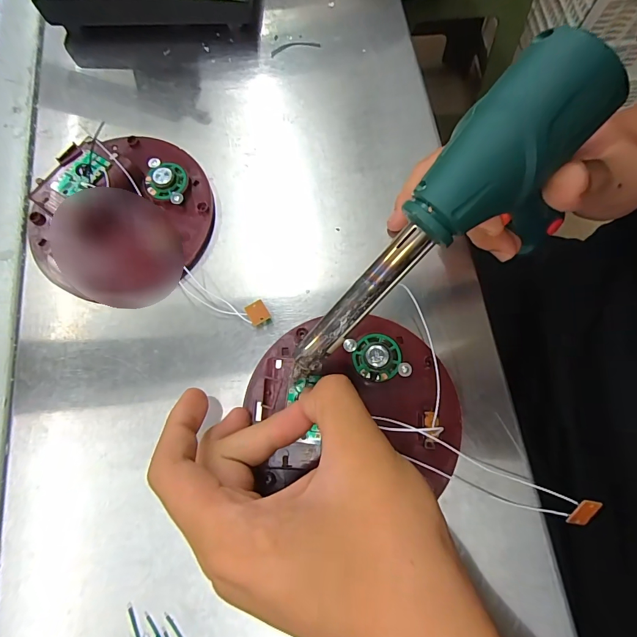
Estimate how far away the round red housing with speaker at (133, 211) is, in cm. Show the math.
Edge pixels: (27, 222), (215, 222)
Actual size ≈ 12.5 cm
Size in the image = 215 - 27 = 188 px
Focal length ≈ 380 px
Depth = focal length × actual size / size in the image = 380 × 12.5 / 188 = 25.3 cm
